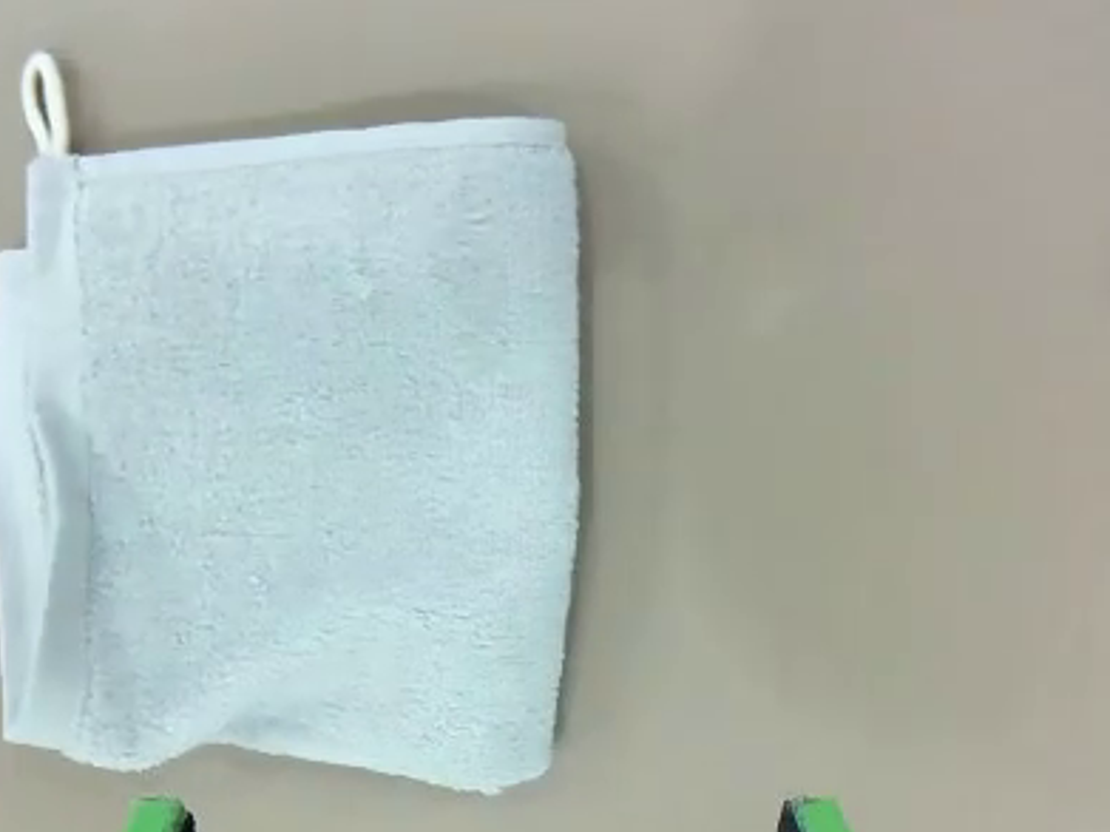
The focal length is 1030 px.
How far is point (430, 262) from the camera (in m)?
0.28
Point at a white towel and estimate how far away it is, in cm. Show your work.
Position in the image: (282, 376)
Edges: (261, 752), (302, 137)
Size in pixels = sqrt((302 - 261)^2 + (752 - 137)^2) = 616 px
Physical size: about 19.1 cm
Depth = focal length * physical size / size in pixels = 1030 * 19.1 / 616 = 31.9 cm
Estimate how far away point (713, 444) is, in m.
0.28
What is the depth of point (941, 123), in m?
0.24
